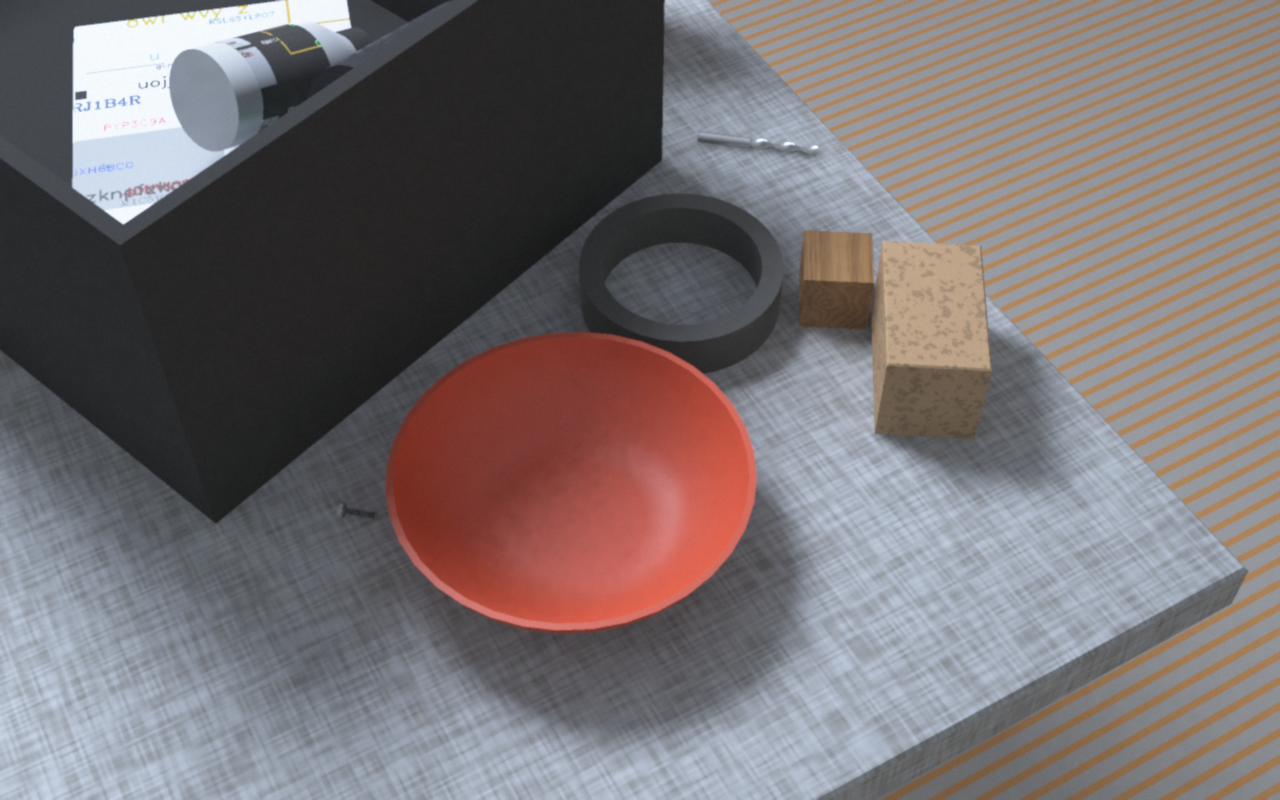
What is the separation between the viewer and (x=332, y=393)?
72.8cm

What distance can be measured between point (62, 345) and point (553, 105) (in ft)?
0.781

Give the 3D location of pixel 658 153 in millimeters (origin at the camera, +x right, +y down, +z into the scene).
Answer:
(9, -127, 847)

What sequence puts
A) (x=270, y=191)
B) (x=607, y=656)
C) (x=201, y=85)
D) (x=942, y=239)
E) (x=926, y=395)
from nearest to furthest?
(x=270, y=191) < (x=607, y=656) < (x=926, y=395) < (x=201, y=85) < (x=942, y=239)

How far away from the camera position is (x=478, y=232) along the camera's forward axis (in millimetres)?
753

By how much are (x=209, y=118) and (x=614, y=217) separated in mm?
196

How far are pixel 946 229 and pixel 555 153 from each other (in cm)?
101.3

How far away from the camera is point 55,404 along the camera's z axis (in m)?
0.751

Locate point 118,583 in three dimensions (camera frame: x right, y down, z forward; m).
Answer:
(-0.218, 0.077, 0.690)

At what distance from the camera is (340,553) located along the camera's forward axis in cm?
70.0

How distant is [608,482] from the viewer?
71.8cm

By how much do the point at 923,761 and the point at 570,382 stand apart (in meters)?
0.223

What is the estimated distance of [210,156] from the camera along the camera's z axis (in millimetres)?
818

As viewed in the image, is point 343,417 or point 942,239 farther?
point 942,239

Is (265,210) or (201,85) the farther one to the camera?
(201,85)

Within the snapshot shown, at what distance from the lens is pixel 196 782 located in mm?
633

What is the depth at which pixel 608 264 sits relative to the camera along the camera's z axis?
0.796 metres
